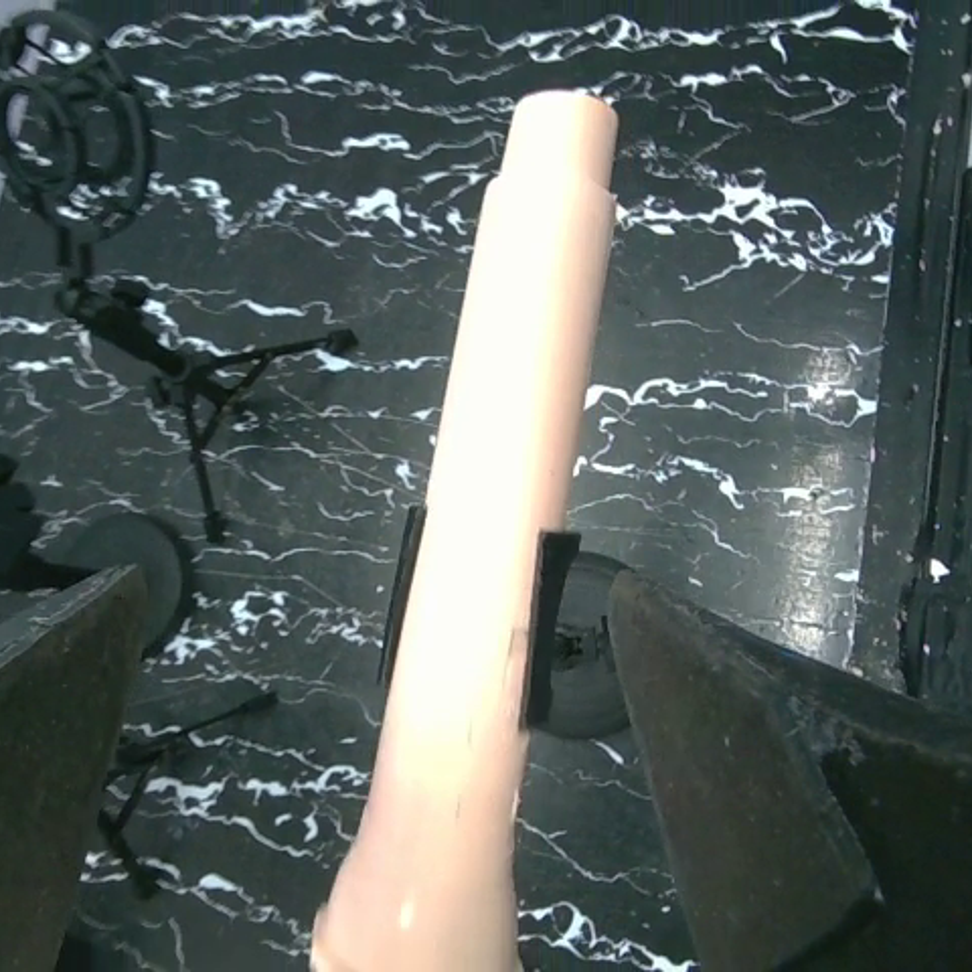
**Question:** For the glossy peach-coloured plastic microphone at pixel (422, 902) to end up at the thin black stand at pixel (187, 379), does it shift right or left?
**Answer:** Left.

**Question:** To bring the glossy peach-coloured plastic microphone at pixel (422, 902) over to the thin black stand at pixel (187, 379), does the robot need to move it down or up in the image?
**Answer:** Up.

**Question:** Tell me whether the glossy peach-coloured plastic microphone at pixel (422, 902) has to head closer to the camera or farther from the camera to reach the thin black stand at pixel (187, 379).
**Answer:** Farther.

